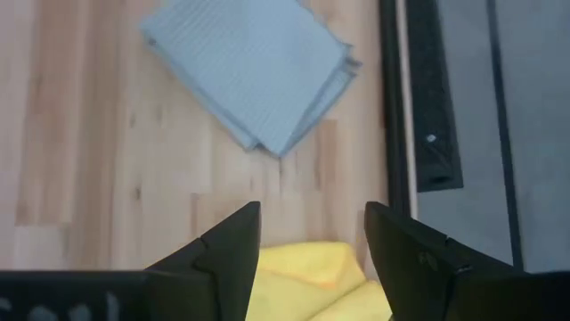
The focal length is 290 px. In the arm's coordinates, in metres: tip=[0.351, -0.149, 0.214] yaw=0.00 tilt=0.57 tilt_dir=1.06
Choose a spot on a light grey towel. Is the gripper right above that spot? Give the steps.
Light grey towel: pixel (260, 61)
Spot straight below the gripper: (235, 204)
Offset right in the image: about 0.025 m
Offset up in the image: about 0.170 m
Image right, in the arm's axes = (cos(yaw), sin(yaw)) = (cos(0.00), sin(0.00)) = (1.000, 0.000)
Image up, in the arm's axes = (-sin(yaw), cos(yaw)) = (0.000, 1.000)
Move = offset right * image right + offset up * image up = 0.025 * (1.000, 0.000) + 0.170 * (0.000, 1.000) = (0.025, 0.170) m
Goal = tip + move = (0.351, -0.149) + (0.025, 0.170) = (0.376, 0.021) m
Distance to move = sqrt(0.025^2 + 0.170^2) = 0.172 m
Lined up (within 0.02 m)? 0.172 >= 0.02, so no
